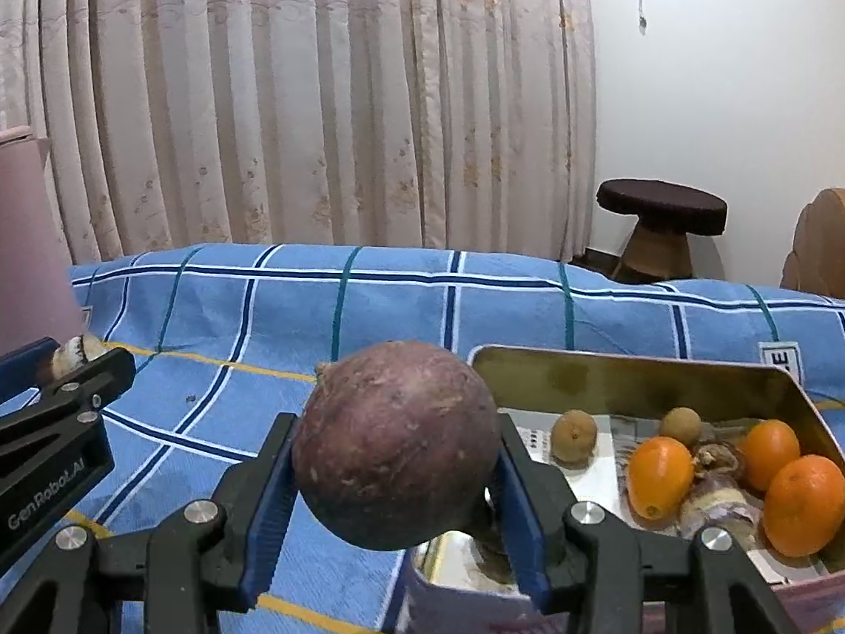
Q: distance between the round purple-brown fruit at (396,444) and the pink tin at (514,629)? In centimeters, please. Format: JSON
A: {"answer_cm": 9.3}
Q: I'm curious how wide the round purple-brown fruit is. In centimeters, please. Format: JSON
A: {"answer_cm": 4.2}
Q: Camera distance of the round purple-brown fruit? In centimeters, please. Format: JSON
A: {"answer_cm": 8.0}
